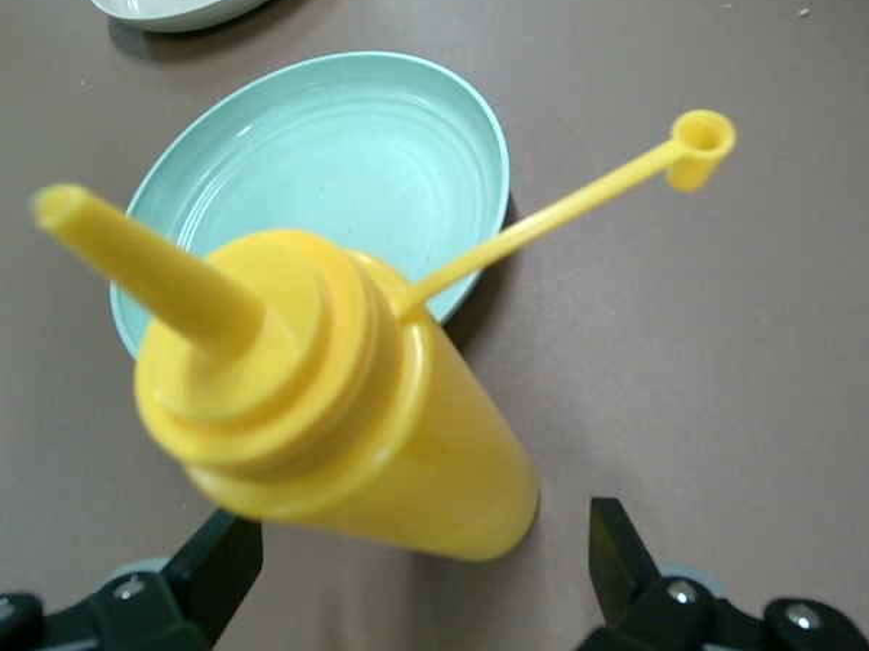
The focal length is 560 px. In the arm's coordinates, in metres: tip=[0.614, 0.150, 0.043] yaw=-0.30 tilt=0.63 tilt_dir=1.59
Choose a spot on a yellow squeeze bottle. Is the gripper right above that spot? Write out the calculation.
Yellow squeeze bottle: pixel (301, 382)
Spot straight below the gripper: (431, 509)
Gap right in the picture ≈ 0.012 m (measured in the arm's xy plane; from this camera angle, the point appears left of the landing spot)
Gap up in the picture ≈ 0.004 m
Picture right, in the arm's axes = (cos(yaw), sin(yaw)) = (cos(-0.30), sin(-0.30)) = (0.955, -0.296)
Picture up, in the arm's axes = (-sin(yaw), cos(yaw)) = (0.296, 0.955)
Move = gap right × picture right + gap up × picture up = 0.012 × (0.955, -0.296) + 0.004 × (0.296, 0.955) = (0.013, 0.000) m
Goal = tip + move = (0.614, 0.150) + (0.013, 0.000) = (0.627, 0.150) m
Distance to move = √(0.013² + 0.000²) = 0.013 m
Lined up (within 0.02 m)? 0.013 < 0.02, so yes
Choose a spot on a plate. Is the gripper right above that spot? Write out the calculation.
Plate: pixel (372, 151)
Spot straight below the gripper: (431, 509)
Gap right in the picture ≈ -0.046 m
Gap up in the picture ≈ 0.187 m
Picture right, in the arm's axes = (cos(yaw), sin(yaw)) = (cos(-0.30), sin(-0.30)) = (0.955, -0.296)
Picture up, in the arm's axes = (-sin(yaw), cos(yaw)) = (0.296, 0.955)
Move = gap right × picture right + gap up × picture up = -0.046 × (0.955, -0.296) + 0.187 × (0.296, 0.955) = (0.011, 0.192) m
Goal = tip + move = (0.614, 0.150) + (0.011, 0.192) = (0.625, 0.342) m
Distance to move = √(0.011² + 0.192²) = 0.192 m
Lined up (within 0.02 m)? 0.192 ≥ 0.02, so no
